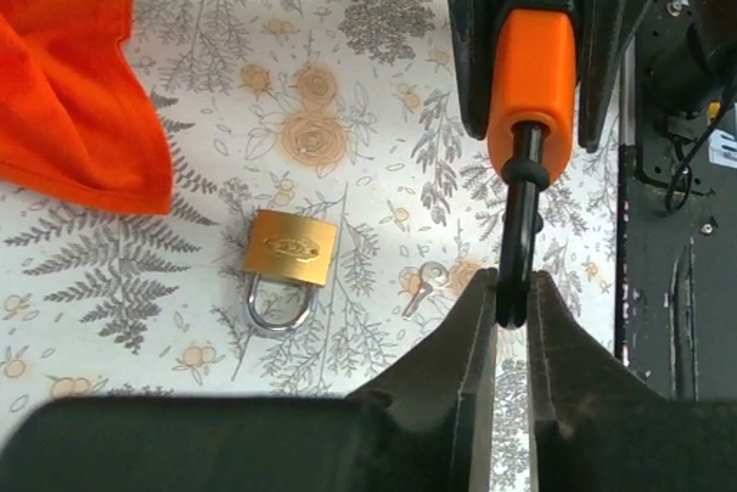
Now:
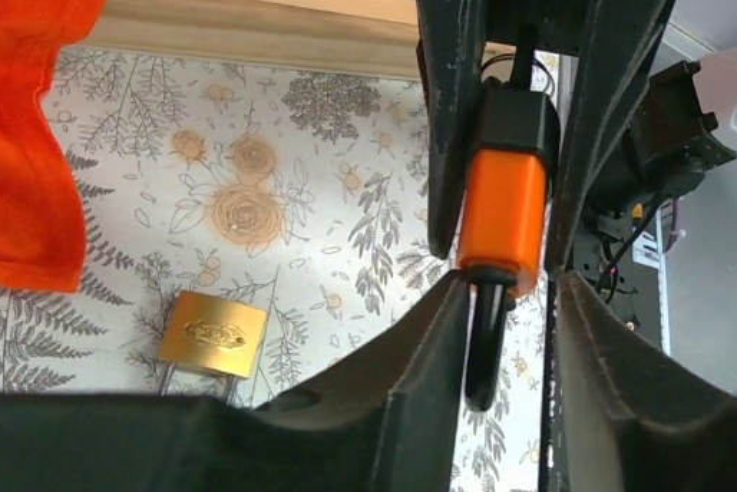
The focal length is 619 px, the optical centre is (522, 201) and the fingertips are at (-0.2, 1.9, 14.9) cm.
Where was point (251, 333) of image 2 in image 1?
[324, 245]
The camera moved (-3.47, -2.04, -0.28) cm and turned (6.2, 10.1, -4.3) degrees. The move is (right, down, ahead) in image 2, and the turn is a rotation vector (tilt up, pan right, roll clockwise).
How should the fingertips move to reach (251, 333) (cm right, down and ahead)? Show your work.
Match in image 1: (324, 245)
Lens distortion: small
With the camera's turn undone = (324, 245) rotated by (-6.2, -10.1, 4.3) degrees = (186, 299)
Disparity in x = 186 − 251 = -65 px
Pixels from centre = 186 − 522 = -336 px
Depth = (focal length × move right − pixels from centre × move ahead) ÷ disparity = (619 × (-3.47) − (-336) × (-0.28)) ÷ (-65) = (-2147.93 − 94.08) ÷ (-65) = -2242.01 ÷ (-65) = 34.5 cm
Right of the camera = (x − centre x) × depth ÷ focal length = (251 − 522) × 34.5 ÷ 619 = -15.1 cm
Down from the camera = (y − centre y) × depth ÷ focal length = (333 − 201) × 34.5 ÷ 619 = 7.4 cm
Offset = (right, down, depth) − fingertips = (-15.1, 7.4, 34.5) − (-0.2, 1.9, 14.9) = (-14.9, 5.5, 19.6) cm
Would the fingertips close on that exact spot? no
